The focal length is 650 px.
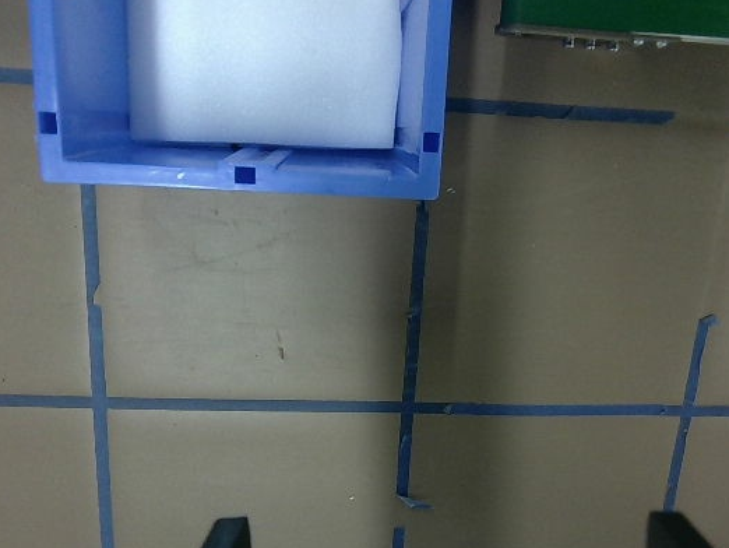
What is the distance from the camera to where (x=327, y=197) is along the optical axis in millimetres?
479

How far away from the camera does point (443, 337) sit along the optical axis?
1.667 feet

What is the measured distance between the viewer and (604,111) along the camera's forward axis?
47.1cm

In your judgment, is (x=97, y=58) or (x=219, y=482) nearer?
(x=97, y=58)

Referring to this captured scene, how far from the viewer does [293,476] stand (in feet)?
1.744

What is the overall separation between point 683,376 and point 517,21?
0.323 metres

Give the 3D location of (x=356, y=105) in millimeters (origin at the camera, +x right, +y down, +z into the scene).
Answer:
(-5, -112, 434)

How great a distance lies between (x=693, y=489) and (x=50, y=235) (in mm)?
564

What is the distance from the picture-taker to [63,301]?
1.610ft

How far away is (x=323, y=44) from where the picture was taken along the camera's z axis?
425 millimetres

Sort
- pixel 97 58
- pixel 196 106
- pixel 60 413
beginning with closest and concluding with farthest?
1. pixel 97 58
2. pixel 196 106
3. pixel 60 413

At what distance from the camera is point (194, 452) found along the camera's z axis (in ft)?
1.717

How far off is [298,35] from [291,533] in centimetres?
39.2

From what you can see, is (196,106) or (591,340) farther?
(591,340)

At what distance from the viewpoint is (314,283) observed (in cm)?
49.4

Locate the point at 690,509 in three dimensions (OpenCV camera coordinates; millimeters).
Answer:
(289, 209, 554)

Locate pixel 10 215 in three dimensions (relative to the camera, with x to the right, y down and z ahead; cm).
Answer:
(-25.2, -4.1, 47.5)

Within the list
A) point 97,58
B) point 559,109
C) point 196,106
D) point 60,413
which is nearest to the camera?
point 97,58

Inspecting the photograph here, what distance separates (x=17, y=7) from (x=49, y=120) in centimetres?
17.0

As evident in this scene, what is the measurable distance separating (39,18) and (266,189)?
130 mm

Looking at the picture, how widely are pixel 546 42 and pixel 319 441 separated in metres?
0.350

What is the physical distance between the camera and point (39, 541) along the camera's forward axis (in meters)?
0.538
